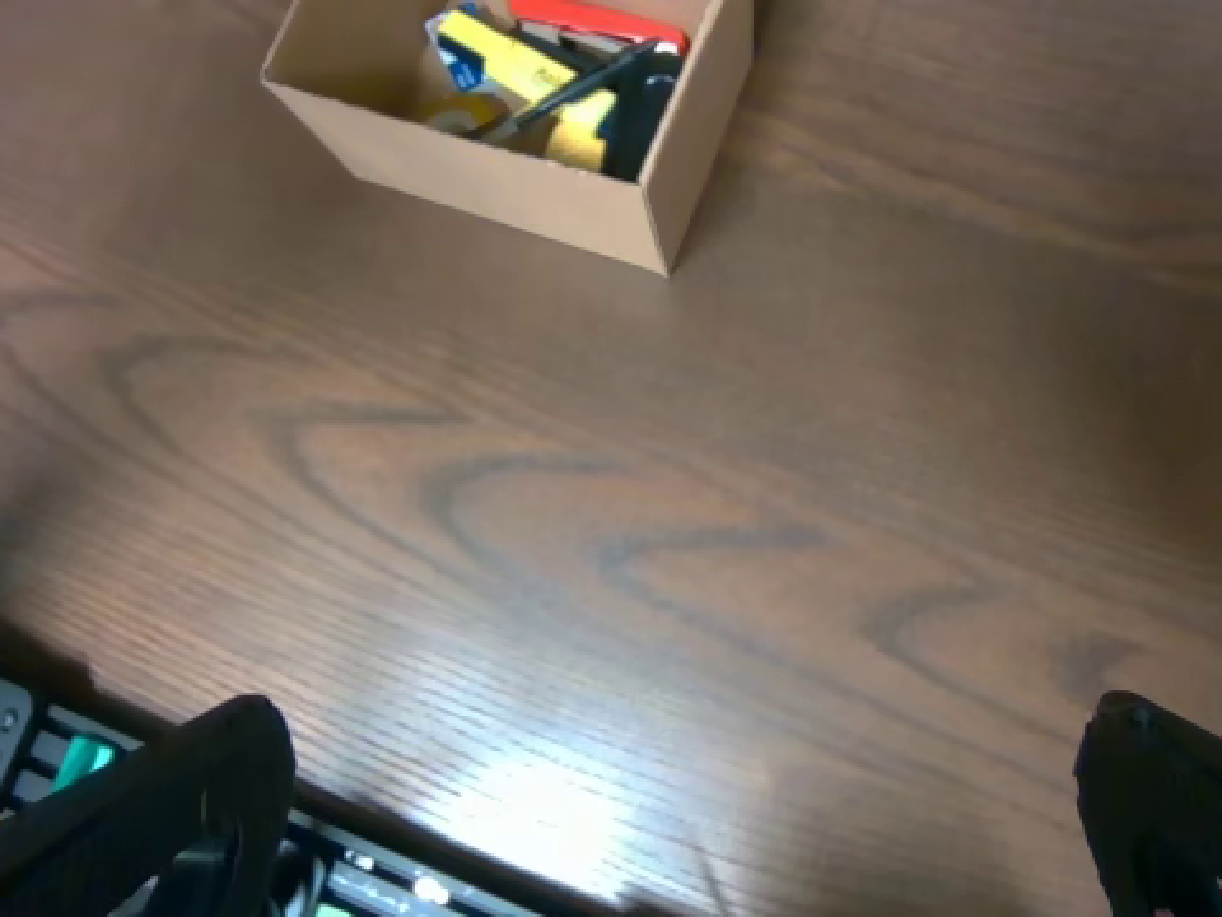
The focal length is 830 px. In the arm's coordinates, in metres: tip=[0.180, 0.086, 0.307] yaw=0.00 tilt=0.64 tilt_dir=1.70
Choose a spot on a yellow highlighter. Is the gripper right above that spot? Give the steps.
Yellow highlighter: pixel (518, 67)
Where the gripper would land: (737, 655)
Gap right in the picture ≈ -0.111 m
Gap up in the picture ≈ 0.303 m
Picture right, in the arm's axes = (cos(yaw), sin(yaw)) = (cos(0.00), sin(0.00)) = (1.000, 0.000)
Picture up, in the arm's axes = (-sin(yaw), cos(yaw)) = (0.000, 1.000)
Move = gap right · picture right + gap up · picture up = -0.111 · (1.000, 0.000) + 0.303 · (0.000, 1.000) = (-0.111, 0.303) m
New position = tip + move = (0.180, 0.086) + (-0.111, 0.303) = (0.069, 0.389) m
Length of the move = √((-0.111)² + 0.303²) = 0.323 m
Lined up (within 0.02 m)? 0.323 ≥ 0.02, so no
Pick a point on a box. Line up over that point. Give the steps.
Box: pixel (355, 64)
Where the gripper would land: (737, 655)
Gap right in the picture ≈ -0.194 m
Gap up in the picture ≈ 0.299 m
Picture right, in the arm's axes = (cos(yaw), sin(yaw)) = (cos(0.00), sin(0.00)) = (1.000, 0.000)
Picture up, in the arm's axes = (-sin(yaw), cos(yaw)) = (0.000, 1.000)
Move = gap right · picture right + gap up · picture up = -0.194 · (1.000, 0.000) + 0.299 · (0.000, 1.000) = (-0.194, 0.299) m
New position = tip + move = (0.180, 0.086) + (-0.194, 0.299) = (-0.014, 0.385) m
Length of the move = √((-0.194)² + 0.299²) = 0.356 m
Lined up to begin with (within 0.02 m)? 0.356 ≥ 0.02, so no
